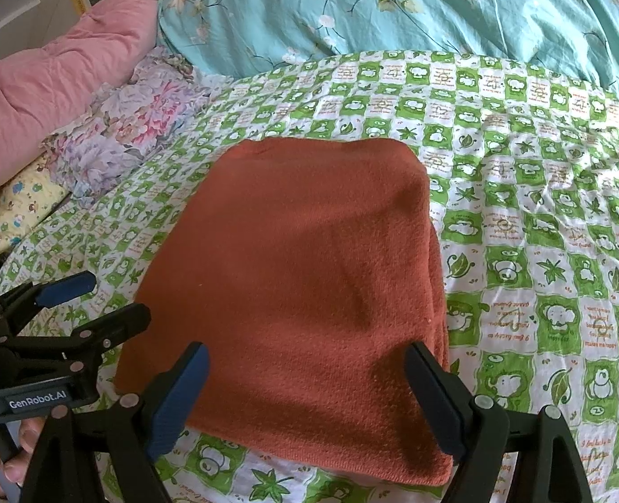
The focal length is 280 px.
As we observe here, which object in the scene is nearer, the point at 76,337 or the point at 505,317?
the point at 76,337

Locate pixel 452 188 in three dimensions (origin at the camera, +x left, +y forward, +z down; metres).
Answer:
(-0.151, 0.257, -0.068)

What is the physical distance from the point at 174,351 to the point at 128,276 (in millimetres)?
174

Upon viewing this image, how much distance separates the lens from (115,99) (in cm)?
44.4

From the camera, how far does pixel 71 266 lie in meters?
0.33

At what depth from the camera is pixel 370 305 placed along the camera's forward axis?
0.15 m

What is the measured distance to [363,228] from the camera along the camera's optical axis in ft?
0.58

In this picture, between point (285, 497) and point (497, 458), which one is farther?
point (285, 497)

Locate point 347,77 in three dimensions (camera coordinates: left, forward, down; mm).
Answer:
(-64, 394, -294)

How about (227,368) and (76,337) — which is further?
(227,368)

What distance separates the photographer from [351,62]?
15.43 inches

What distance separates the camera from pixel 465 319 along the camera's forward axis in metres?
0.16

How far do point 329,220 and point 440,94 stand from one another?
0.31m

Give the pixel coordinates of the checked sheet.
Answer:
(554, 244)

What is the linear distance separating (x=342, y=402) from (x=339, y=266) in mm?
82

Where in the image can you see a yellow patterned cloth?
(18, 208)

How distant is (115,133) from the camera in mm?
449

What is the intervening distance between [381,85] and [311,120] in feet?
0.43

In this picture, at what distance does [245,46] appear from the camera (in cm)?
45.6
